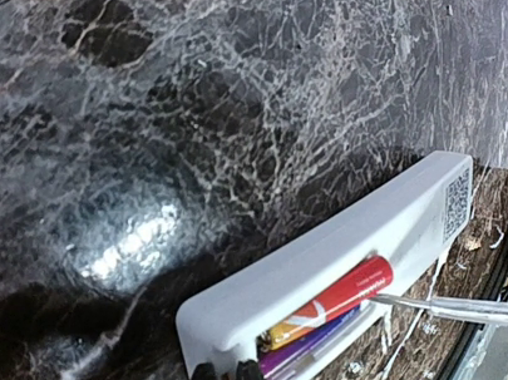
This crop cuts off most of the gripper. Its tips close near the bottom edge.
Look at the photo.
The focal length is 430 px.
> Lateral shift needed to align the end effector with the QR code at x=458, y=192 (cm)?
9.8 to the right
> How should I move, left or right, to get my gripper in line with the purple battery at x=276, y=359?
right
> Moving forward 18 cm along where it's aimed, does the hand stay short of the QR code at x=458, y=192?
no
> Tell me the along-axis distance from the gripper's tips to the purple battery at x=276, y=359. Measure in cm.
0.8
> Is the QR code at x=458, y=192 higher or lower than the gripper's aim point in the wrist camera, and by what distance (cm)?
0.6 up
